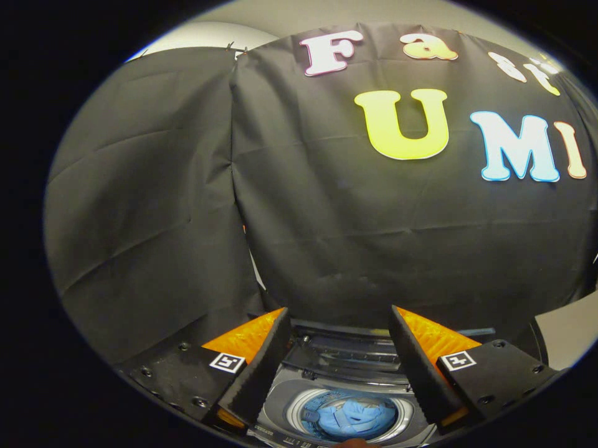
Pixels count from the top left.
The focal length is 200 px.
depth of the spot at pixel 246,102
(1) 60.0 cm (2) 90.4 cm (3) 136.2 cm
(1)

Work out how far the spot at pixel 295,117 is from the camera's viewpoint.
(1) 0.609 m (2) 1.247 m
(1)

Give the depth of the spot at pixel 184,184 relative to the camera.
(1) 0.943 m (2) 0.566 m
(2)

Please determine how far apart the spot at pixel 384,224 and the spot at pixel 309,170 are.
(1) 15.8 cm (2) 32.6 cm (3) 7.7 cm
(2)

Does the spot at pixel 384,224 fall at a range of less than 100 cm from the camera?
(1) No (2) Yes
(2)

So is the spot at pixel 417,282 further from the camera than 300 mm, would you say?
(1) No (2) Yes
(2)

